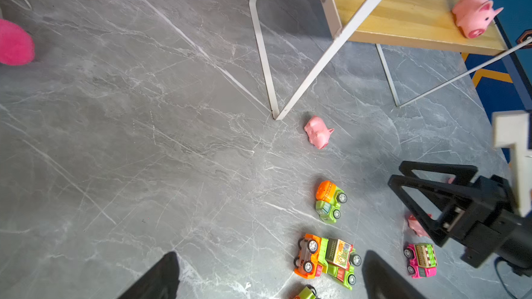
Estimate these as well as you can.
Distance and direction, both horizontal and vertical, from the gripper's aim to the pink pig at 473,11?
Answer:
0.221 m right; 0.114 m up
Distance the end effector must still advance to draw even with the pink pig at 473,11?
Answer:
0.198 m
